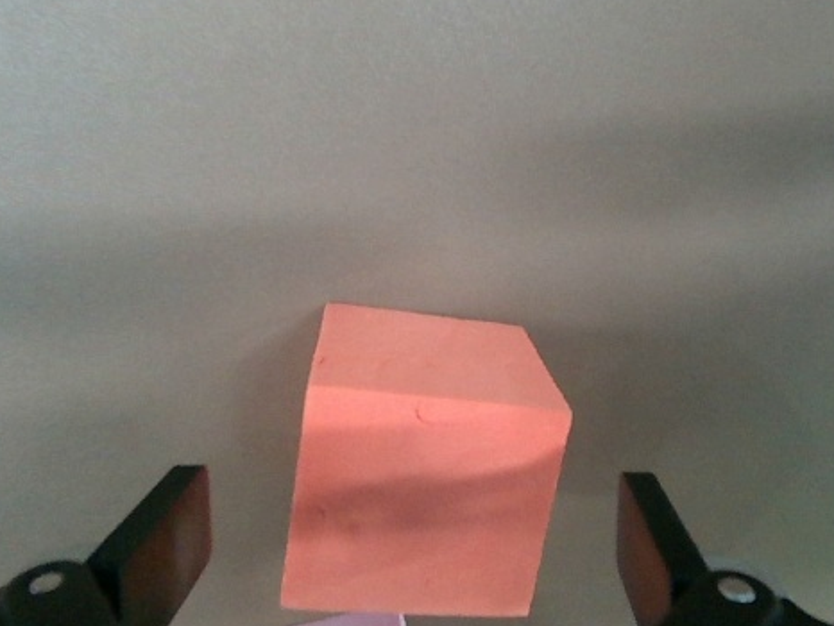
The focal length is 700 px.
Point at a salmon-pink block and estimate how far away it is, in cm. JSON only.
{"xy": [439, 415], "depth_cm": 15.8}
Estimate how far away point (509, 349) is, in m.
0.196
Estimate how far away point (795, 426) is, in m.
0.239
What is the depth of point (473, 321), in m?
0.214
